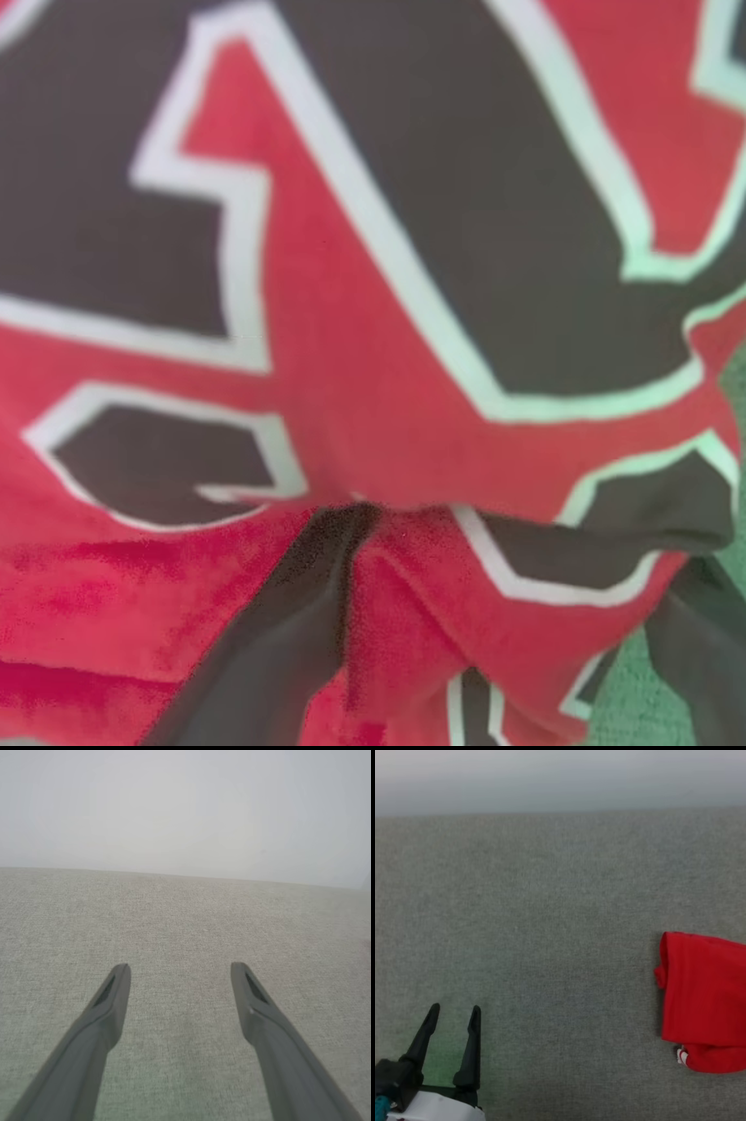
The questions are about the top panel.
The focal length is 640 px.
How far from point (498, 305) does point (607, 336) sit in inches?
0.40

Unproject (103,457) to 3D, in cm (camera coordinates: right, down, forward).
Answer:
(-2.5, 0.8, 6.7)

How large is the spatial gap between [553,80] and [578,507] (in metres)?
0.038

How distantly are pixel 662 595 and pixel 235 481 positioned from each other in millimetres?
53

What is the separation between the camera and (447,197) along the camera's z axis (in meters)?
0.048

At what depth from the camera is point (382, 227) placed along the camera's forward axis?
0.049 meters

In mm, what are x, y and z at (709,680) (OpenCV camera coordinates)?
(38, 35, 67)

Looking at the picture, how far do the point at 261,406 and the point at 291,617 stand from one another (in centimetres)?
3.3

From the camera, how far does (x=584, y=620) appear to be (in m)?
0.071

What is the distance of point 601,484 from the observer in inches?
2.27

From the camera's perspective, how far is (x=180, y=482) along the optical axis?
68mm

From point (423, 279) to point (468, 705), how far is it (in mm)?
67

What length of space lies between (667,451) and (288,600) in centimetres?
4.9

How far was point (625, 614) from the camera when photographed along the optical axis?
71 millimetres

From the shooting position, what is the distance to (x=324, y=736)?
0.327 feet

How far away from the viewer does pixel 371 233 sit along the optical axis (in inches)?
1.94

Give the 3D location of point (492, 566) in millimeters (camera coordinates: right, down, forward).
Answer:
(13, 22, 71)

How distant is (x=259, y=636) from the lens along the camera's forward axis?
0.251 feet
